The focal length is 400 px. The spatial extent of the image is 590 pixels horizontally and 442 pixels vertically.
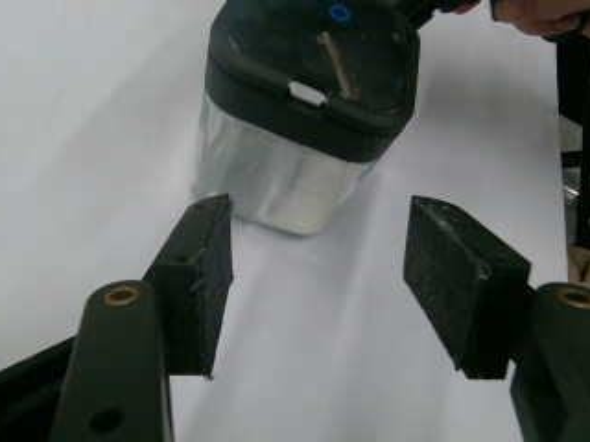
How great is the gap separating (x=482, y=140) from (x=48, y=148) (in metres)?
0.265

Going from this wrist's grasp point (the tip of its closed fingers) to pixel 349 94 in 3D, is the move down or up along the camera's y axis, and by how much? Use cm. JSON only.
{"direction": "up", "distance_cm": 5.0}

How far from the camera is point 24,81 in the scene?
0.197 metres

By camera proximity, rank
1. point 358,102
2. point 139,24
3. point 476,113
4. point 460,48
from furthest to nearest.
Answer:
point 460,48 > point 476,113 > point 139,24 > point 358,102

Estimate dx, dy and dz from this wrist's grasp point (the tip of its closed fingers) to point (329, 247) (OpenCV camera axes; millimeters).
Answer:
(12, 6, 92)

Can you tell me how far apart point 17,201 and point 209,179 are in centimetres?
8.4

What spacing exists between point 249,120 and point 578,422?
0.119 m

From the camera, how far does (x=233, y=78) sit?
0.130 m

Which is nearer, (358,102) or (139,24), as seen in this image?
(358,102)

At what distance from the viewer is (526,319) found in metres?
0.075

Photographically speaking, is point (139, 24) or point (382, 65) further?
point (139, 24)

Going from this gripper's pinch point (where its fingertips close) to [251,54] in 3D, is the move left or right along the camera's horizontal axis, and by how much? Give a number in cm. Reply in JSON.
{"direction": "left", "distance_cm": 2.0}

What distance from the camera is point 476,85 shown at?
0.308 meters

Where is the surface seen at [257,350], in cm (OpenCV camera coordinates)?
(-1.6, 5.6, 17.1)

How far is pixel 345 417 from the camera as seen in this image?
0.559 ft

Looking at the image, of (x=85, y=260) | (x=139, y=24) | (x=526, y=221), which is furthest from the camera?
(x=526, y=221)

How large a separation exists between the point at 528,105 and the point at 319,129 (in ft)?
0.834

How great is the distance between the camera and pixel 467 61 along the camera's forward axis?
1.045 feet

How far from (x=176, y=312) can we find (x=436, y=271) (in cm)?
5.8

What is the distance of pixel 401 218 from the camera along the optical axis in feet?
0.751

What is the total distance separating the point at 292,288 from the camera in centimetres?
19.0

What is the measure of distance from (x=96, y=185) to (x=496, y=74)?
12.02 inches

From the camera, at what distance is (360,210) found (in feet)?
0.732

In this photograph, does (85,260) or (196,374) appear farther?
(85,260)

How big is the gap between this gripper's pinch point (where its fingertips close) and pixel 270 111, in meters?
0.052

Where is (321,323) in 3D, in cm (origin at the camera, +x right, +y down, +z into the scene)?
(1.2, 4.7, 18.6)

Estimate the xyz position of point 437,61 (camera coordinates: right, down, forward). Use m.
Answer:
(0.108, -0.121, 0.307)
